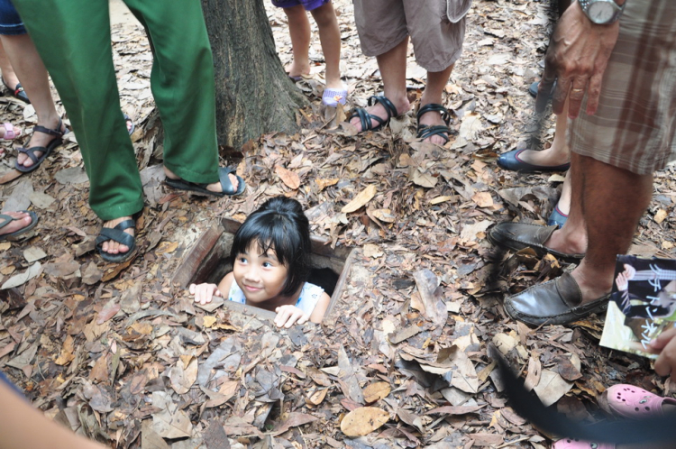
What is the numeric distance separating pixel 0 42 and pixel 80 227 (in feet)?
7.58

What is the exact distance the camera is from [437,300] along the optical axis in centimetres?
258

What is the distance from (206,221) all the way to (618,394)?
239cm

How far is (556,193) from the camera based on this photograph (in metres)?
3.15

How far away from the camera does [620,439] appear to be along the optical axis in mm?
1744

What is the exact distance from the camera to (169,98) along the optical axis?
9.08 ft

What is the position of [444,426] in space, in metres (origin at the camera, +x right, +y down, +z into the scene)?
(0.45, 0.86, 2.10)

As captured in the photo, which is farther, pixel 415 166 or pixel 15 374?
pixel 415 166

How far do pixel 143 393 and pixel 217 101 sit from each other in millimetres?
1953

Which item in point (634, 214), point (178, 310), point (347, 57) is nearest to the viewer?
point (634, 214)

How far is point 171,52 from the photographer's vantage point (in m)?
2.59

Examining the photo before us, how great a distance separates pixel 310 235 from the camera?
3.07 metres

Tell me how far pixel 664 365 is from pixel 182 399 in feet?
6.27

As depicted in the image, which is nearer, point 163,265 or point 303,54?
point 163,265

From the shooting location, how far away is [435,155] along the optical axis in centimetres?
339

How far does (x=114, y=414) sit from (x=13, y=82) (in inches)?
137

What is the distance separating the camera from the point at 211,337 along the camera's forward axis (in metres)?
2.49

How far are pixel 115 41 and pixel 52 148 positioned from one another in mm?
2240

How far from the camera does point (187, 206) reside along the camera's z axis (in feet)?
10.4

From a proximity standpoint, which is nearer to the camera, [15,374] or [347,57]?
[15,374]

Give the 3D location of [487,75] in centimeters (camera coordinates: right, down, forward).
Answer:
(130, -130, 431)

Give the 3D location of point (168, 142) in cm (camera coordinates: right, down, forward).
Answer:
(-104, -51, 303)

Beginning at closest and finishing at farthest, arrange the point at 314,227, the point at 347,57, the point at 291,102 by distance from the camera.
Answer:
the point at 314,227 < the point at 291,102 < the point at 347,57
